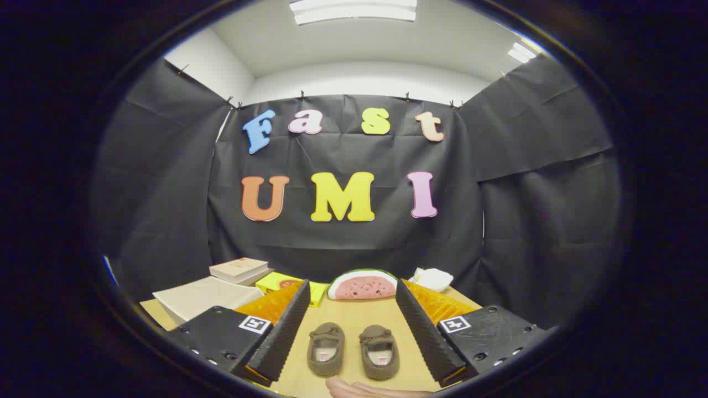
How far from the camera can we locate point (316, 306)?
1.777ft

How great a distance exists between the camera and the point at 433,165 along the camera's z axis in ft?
3.507

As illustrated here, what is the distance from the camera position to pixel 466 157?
1031 mm

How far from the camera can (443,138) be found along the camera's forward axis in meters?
1.109

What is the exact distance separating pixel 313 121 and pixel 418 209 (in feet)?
3.304

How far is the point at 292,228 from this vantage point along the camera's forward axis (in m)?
0.983

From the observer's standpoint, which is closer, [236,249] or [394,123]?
[236,249]

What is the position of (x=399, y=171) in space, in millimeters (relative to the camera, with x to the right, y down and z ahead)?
(251, -221, 1078)

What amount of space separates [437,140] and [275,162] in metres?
1.135

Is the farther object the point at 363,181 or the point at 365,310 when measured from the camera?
the point at 363,181

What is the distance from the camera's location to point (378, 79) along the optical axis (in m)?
1.265

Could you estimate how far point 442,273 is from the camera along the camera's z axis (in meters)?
0.630

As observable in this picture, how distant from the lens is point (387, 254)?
0.969 m

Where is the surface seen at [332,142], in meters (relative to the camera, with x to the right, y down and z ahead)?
(-0.174, -0.445, 1.103)

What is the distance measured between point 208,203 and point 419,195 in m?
1.442

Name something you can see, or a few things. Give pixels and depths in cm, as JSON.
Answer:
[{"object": "wooden table", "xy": [354, 313], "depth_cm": 51.5}, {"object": "book", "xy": [239, 269], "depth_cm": 56.4}, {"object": "watermelon-slice plush", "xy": [362, 285], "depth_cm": 62.6}, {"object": "yellow box", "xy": [281, 282], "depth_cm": 62.5}]

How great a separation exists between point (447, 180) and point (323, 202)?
0.799 m

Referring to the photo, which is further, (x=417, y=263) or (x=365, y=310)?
(x=417, y=263)
